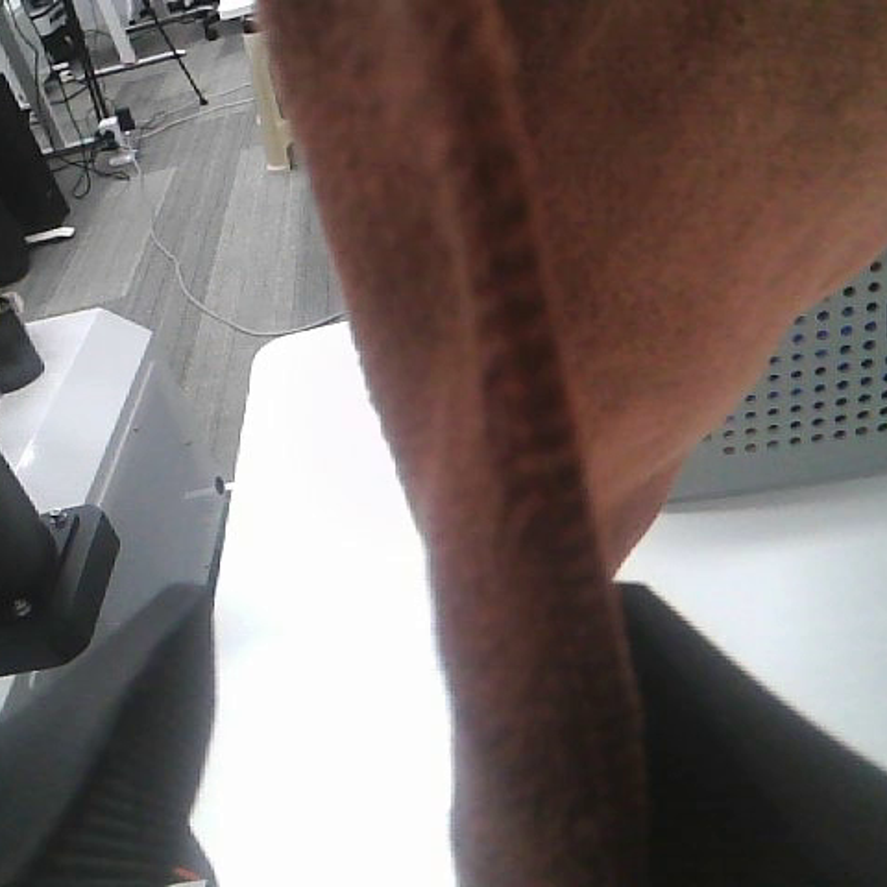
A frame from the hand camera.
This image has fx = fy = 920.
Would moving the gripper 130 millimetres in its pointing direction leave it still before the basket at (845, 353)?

yes

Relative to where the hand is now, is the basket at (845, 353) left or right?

To center on the basket at (845, 353), the arm must translate right.

